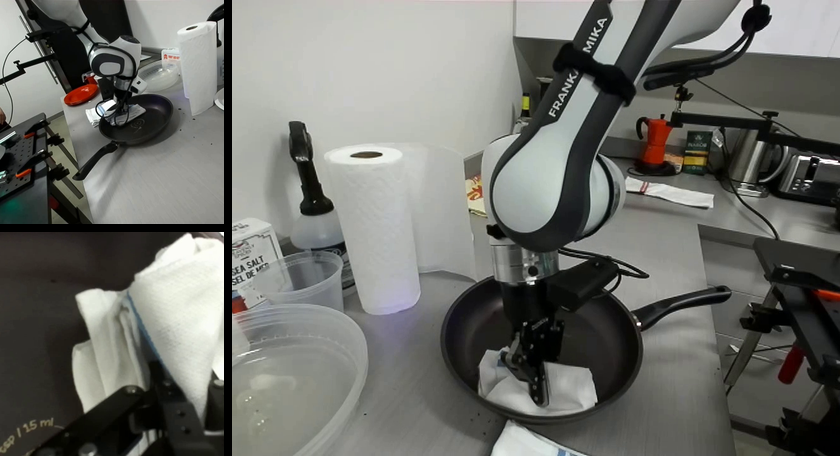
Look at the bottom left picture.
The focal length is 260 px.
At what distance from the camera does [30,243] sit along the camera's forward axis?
0.481 feet

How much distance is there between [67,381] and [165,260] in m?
0.094

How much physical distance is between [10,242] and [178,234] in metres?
0.094

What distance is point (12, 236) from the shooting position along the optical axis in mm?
142

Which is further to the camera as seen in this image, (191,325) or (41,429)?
(41,429)

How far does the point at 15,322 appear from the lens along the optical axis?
16.2cm

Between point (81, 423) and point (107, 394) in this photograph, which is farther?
point (107, 394)

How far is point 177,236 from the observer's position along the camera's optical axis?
0.150 metres

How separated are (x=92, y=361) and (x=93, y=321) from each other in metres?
0.026

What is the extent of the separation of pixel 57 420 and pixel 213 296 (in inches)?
4.63

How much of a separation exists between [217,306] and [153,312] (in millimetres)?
33

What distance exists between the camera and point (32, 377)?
164 mm

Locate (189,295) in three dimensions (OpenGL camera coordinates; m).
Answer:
(0.039, 0.024, -0.126)

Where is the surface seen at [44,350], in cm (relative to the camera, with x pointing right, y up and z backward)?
(-4.2, -0.4, -16.5)

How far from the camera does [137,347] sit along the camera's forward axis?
154 millimetres

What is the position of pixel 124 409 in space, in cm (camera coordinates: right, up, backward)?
(0.5, -2.7, -10.7)

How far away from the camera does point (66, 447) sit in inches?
3.43

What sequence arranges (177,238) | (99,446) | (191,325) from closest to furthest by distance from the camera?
(99,446) < (191,325) < (177,238)

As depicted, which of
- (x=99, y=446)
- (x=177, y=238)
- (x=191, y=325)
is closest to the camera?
(x=99, y=446)

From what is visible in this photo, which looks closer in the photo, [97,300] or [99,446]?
[99,446]

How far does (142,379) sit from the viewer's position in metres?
0.153

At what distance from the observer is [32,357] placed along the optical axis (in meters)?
0.164

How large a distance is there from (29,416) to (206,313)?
0.120 metres
